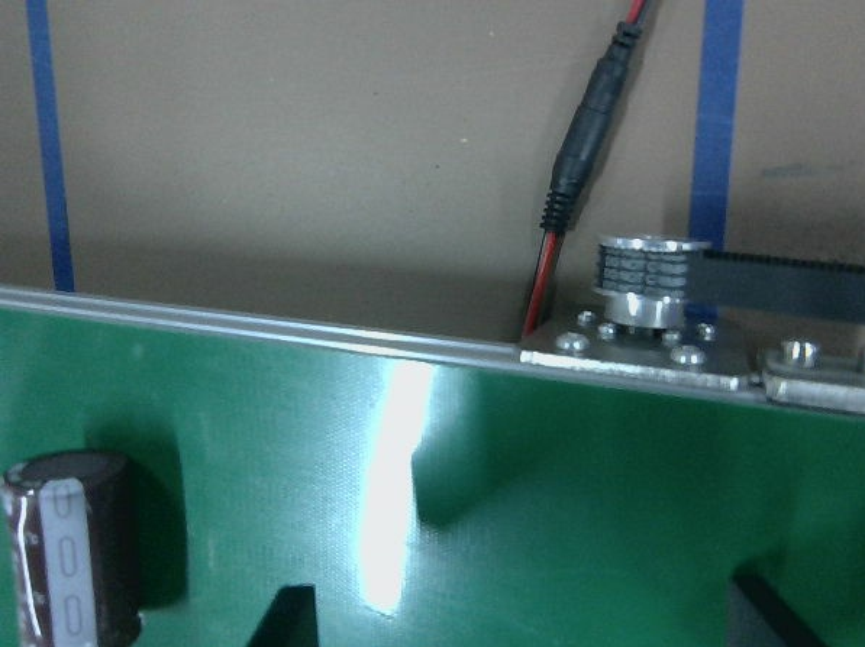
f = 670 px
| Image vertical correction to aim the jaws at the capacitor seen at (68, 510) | Up. |
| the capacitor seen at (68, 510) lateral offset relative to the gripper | Left: 11.3 cm. |
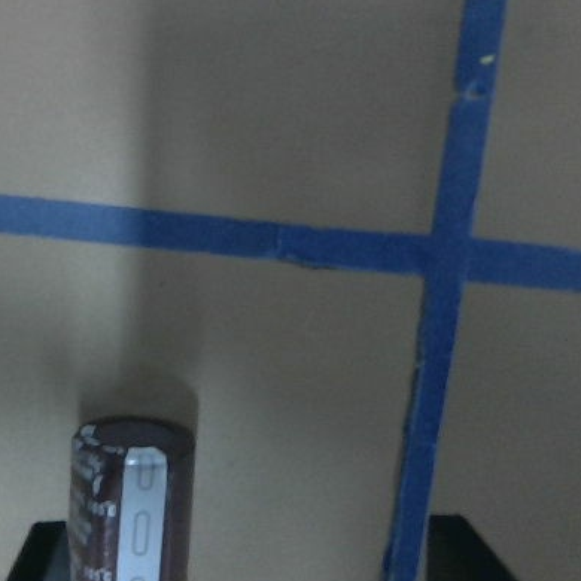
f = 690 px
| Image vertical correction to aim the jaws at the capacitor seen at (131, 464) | Up. |
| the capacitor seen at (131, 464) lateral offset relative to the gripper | Left: 2.5 cm. |
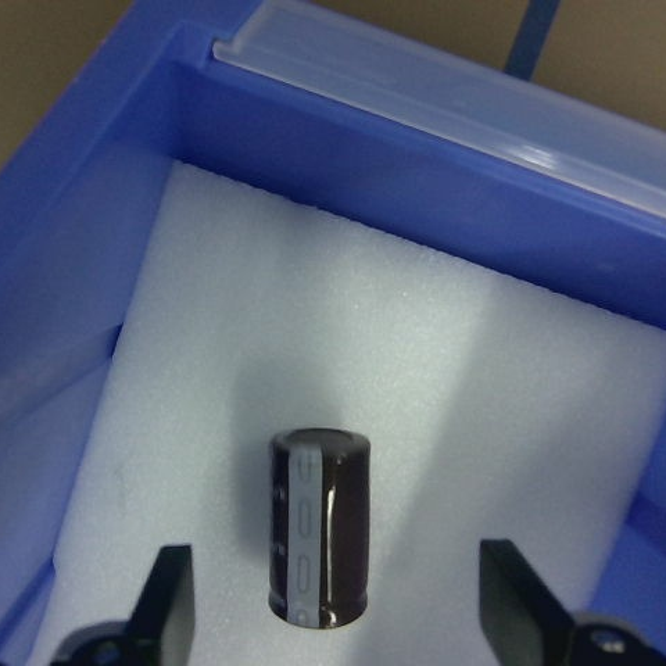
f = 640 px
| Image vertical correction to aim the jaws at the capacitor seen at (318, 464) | Up. |
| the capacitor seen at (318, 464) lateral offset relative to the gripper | Left: 0.3 cm. |
